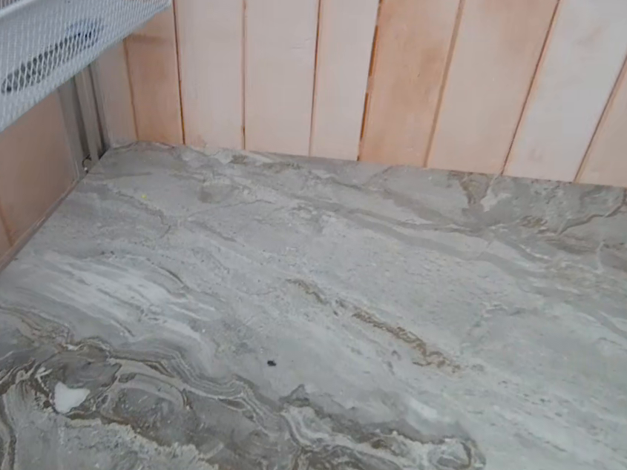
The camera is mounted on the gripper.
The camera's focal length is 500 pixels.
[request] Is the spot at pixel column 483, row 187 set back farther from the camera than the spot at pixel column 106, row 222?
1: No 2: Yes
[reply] 2
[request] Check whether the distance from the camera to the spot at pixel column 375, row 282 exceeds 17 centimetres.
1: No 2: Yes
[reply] 2
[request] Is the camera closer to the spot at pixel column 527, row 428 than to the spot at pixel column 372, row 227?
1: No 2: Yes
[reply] 2
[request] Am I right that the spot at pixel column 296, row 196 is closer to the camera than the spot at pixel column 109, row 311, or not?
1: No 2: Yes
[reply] 1
